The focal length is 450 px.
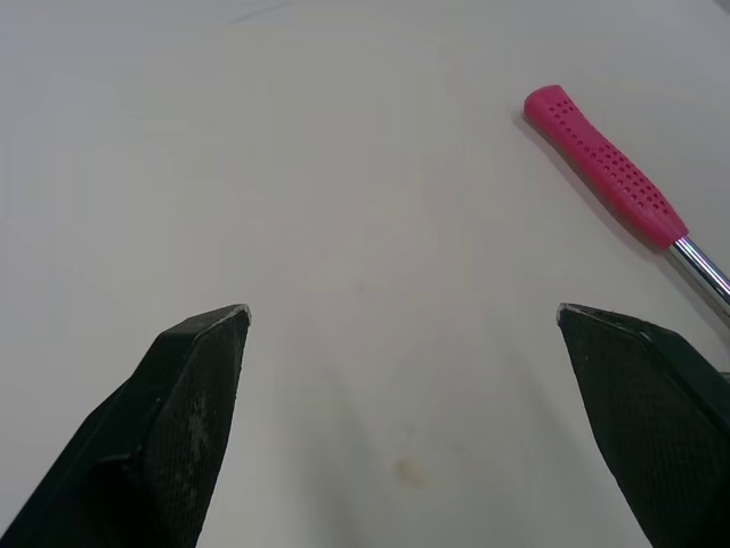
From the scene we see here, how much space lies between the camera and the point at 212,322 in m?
0.08

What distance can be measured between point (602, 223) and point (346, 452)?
15.9 cm

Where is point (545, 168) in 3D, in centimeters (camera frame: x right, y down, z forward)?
(9.0, -5.6, 22.7)

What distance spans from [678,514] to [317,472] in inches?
4.97

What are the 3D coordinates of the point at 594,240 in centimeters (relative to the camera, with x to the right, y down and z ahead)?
(10.7, -1.8, 21.1)

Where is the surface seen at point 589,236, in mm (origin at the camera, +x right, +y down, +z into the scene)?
(105, -20, 211)

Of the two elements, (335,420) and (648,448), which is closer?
(648,448)

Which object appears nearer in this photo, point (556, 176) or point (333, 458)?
point (333, 458)

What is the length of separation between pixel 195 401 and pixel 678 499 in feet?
0.24

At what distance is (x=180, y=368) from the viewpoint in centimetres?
6.5

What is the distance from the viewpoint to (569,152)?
0.727 ft

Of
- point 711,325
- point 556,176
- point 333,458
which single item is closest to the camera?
point 333,458

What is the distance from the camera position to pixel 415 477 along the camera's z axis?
0.17 meters

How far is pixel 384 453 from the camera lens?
0.17 meters

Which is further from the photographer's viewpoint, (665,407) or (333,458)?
(333,458)

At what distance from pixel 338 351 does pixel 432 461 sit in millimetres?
56

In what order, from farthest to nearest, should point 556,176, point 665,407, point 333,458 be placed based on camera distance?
point 556,176 → point 333,458 → point 665,407

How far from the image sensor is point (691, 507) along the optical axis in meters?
0.06

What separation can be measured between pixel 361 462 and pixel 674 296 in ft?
0.51

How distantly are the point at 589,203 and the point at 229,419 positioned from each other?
0.20 m

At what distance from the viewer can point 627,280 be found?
0.20 meters

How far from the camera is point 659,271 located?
204 mm

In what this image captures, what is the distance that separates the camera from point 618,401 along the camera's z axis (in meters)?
0.08
